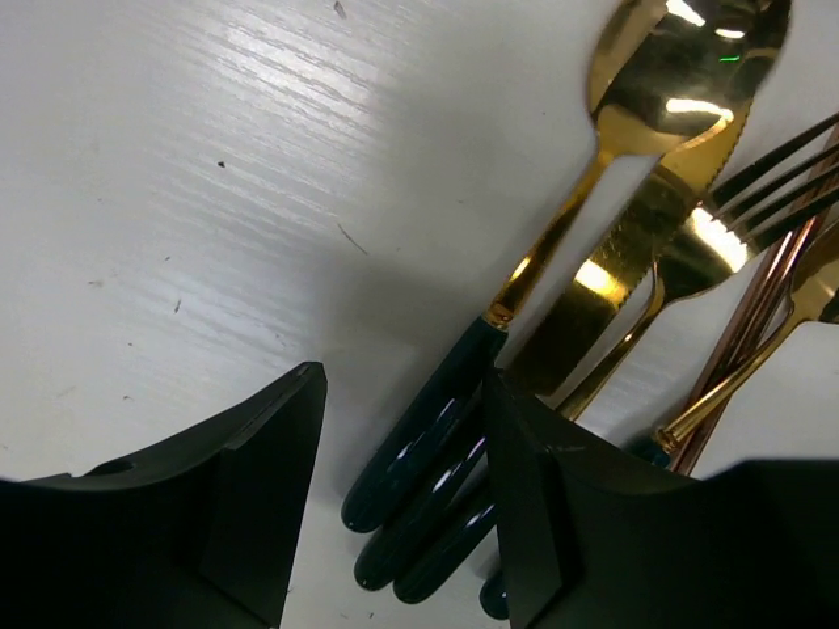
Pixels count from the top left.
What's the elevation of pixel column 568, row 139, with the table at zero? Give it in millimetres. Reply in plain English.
Its height is 0 millimetres.

